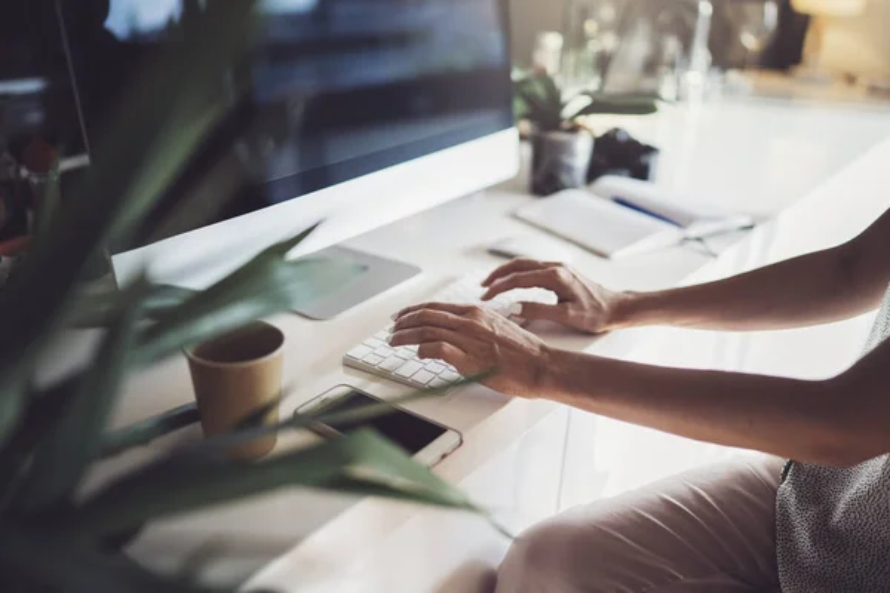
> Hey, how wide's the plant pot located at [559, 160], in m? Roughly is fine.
Around 0.1 m across.
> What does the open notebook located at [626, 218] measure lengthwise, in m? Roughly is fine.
About 0.3 m.
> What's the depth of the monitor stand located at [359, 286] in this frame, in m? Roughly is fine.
It's 1.2 m away.
